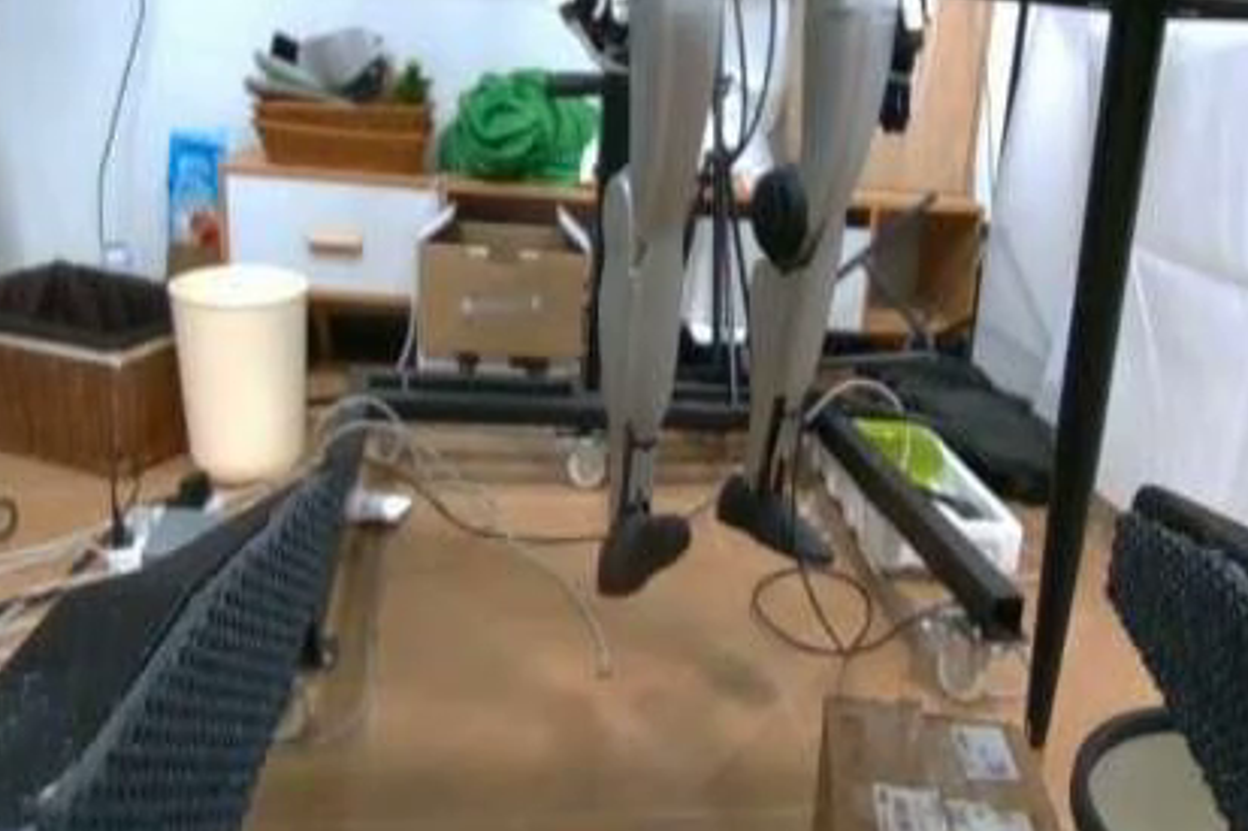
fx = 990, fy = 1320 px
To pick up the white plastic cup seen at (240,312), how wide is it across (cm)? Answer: Close to 21.7 centimetres.
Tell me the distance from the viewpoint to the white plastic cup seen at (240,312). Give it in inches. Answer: Around 69.6 inches.
